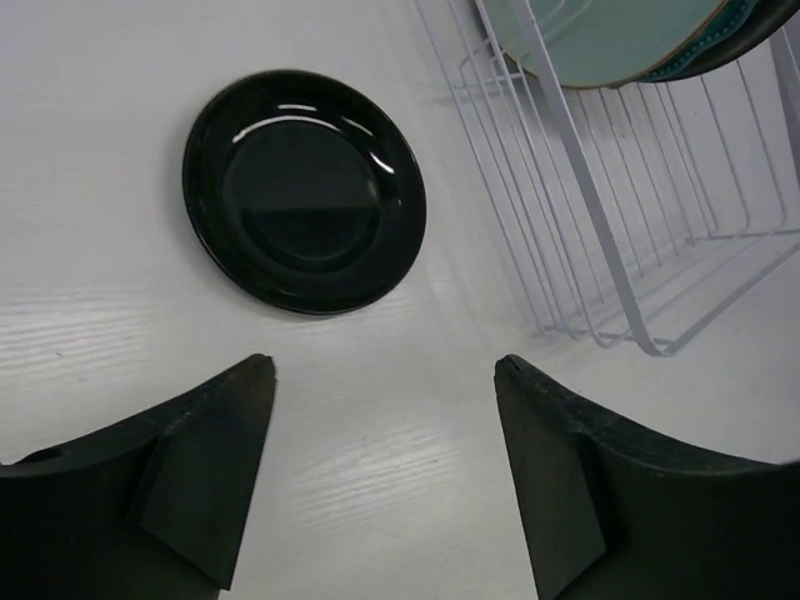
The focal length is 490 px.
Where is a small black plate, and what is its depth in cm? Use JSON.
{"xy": [304, 190], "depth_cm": 30.0}
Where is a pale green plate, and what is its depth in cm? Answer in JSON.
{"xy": [618, 40], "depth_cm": 32.4}
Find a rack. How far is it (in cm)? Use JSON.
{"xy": [645, 205], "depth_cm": 47.4}
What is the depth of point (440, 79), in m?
0.368
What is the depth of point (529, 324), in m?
0.383
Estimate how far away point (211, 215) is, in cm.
26.4
